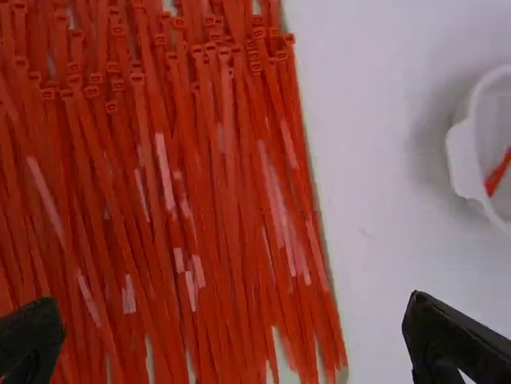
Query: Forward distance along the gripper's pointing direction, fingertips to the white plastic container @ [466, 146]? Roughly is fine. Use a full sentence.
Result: The white plastic container @ [466, 146] lies ahead of the gripper tips, along the gripper axis, by 19 cm.
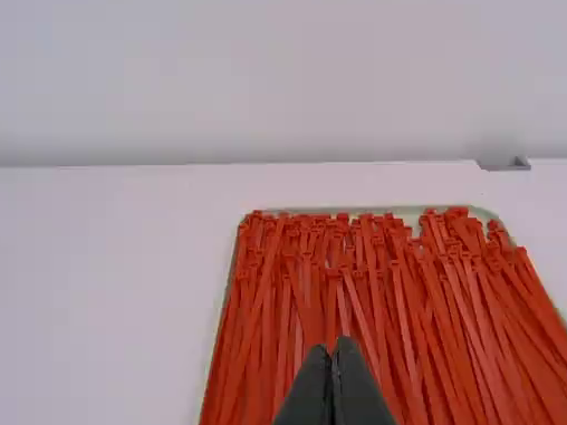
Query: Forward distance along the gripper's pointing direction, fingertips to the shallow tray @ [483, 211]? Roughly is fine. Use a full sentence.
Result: The shallow tray @ [483, 211] lies ahead of the gripper tips, along the gripper axis, by 33 cm.
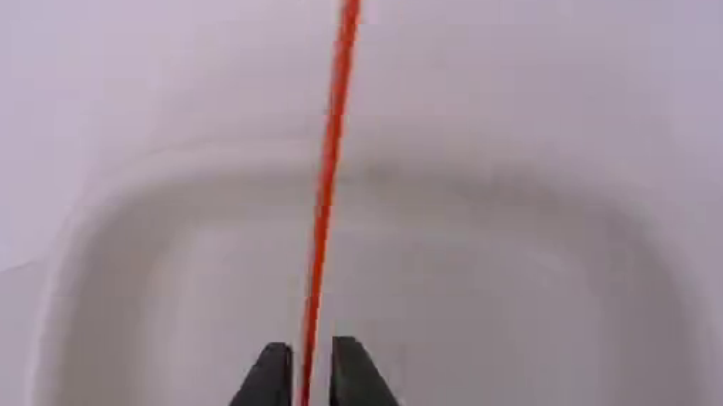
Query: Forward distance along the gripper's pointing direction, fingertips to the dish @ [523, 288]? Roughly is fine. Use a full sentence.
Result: The dish @ [523, 288] lies ahead of the gripper tips, along the gripper axis, by 8 cm.
